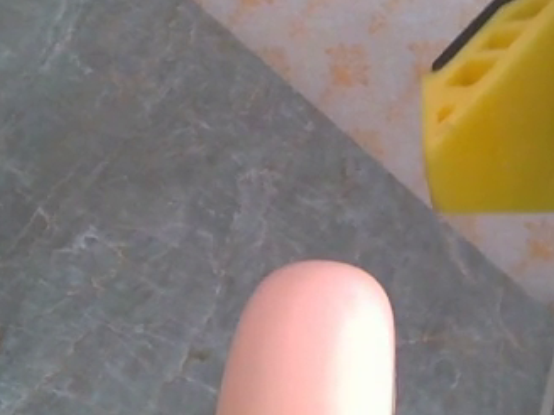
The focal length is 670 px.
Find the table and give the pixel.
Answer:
(7, 91)

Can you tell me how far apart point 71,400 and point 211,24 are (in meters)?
0.475

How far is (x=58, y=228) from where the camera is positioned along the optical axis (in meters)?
0.407

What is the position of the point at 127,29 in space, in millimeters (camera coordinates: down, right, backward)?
(-161, -135, -612)

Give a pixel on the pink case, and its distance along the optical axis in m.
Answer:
(303, 412), 0.068 m

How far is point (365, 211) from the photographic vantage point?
0.610m

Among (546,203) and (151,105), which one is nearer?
(546,203)

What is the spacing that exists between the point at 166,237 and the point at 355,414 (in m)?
0.390

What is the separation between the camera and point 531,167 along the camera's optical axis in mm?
149

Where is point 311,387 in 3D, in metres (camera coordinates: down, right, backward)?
(0.019, 0.004, -0.069)

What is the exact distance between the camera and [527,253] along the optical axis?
70.6cm

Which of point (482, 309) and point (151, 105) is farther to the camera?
point (482, 309)

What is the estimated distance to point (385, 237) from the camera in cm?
59.7

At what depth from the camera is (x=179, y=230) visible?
0.463 metres

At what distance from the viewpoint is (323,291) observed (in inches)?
3.02

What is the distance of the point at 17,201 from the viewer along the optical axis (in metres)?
0.404

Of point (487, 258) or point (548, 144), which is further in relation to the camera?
point (487, 258)

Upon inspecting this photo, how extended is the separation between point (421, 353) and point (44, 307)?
0.285 m

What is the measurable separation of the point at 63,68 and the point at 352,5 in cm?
32.5
